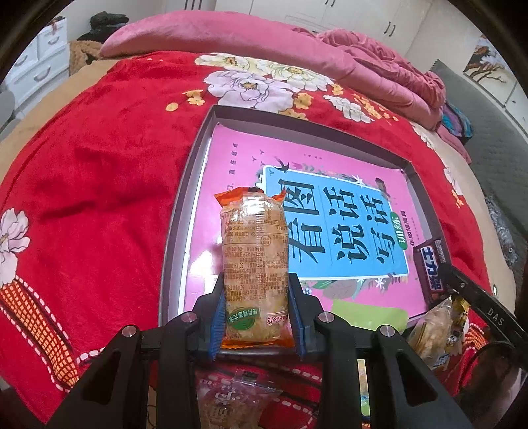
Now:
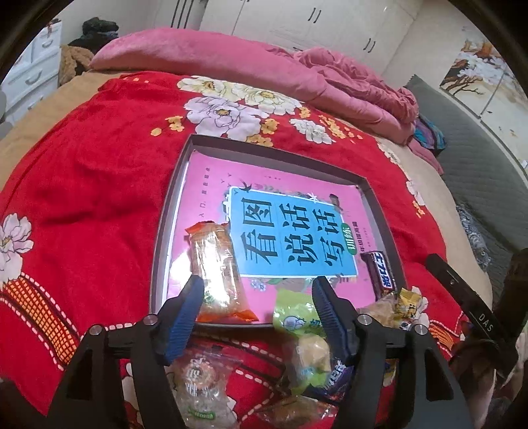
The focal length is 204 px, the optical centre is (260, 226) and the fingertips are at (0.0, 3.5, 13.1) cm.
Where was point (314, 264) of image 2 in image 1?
[366, 261]
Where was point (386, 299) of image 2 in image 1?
[444, 305]
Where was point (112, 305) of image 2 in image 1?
[113, 316]
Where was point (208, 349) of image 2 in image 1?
[238, 376]
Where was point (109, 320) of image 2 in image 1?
[111, 333]
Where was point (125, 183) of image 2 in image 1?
[132, 166]
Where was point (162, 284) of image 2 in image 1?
[178, 292]
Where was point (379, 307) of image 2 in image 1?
[436, 315]
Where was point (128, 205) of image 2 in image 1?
[136, 191]
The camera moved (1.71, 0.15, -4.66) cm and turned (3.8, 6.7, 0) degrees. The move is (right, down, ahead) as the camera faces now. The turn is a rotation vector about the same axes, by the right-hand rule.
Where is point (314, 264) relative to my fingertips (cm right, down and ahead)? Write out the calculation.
In image 1: (366, 261)
Lens distortion: too large to triangulate
Depth by eye ≈ 22.9 cm
Right of the camera ≈ 6.4 cm
Down from the camera ≈ 4.5 cm
From the fingertips = (right, down, depth) - fingertips = (6.4, 4.5, 22.9) - (0.0, 3.5, 13.1) = (6.4, 1.0, 9.8) cm
Is that point where the fingertips would close? no
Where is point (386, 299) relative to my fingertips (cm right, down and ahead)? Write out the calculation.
In image 1: (444, 305)
Lens distortion: too large to triangulate
Depth by eye ≈ 17.1 cm
Right of the camera ≈ 13.0 cm
Down from the camera ≈ 7.5 cm
From the fingertips = (right, down, depth) - fingertips = (13.0, 7.5, 17.1) - (0.0, 3.5, 13.1) = (13.0, 4.0, 4.0) cm
Is that point where the fingertips would close? no
